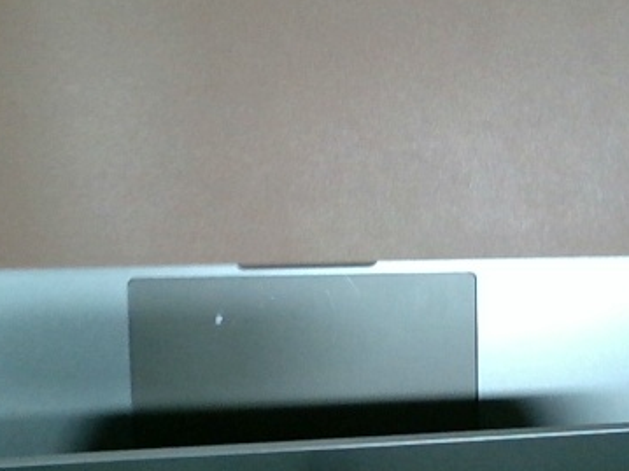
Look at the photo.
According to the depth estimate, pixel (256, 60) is 27.4 centimetres from the camera.
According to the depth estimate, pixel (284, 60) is 27.5 centimetres from the camera.
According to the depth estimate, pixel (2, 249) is 26.7 centimetres from the camera.
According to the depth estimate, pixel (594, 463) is 15.4 centimetres from the camera.
